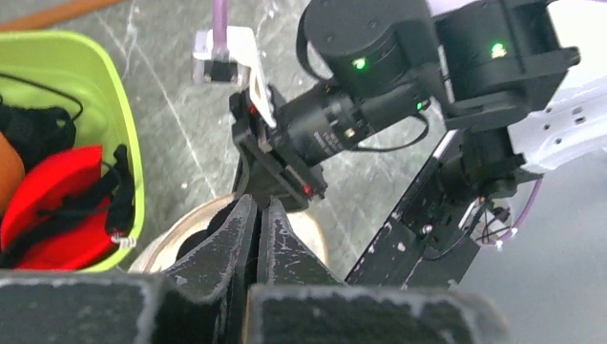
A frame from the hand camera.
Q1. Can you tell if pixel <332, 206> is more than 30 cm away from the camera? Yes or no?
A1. Yes

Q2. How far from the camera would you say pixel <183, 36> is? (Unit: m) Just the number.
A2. 0.564

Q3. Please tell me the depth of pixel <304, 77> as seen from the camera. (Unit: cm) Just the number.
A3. 59.6

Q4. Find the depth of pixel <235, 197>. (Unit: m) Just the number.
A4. 0.364

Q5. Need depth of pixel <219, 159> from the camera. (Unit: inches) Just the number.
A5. 20.5

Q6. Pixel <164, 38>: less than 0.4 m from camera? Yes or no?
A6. No

